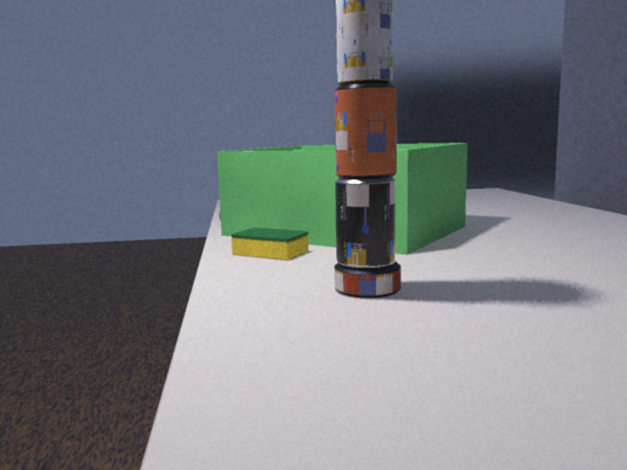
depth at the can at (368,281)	686mm
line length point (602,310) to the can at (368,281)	255mm
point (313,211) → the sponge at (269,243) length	133mm
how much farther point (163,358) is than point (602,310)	1962mm
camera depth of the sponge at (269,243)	912mm
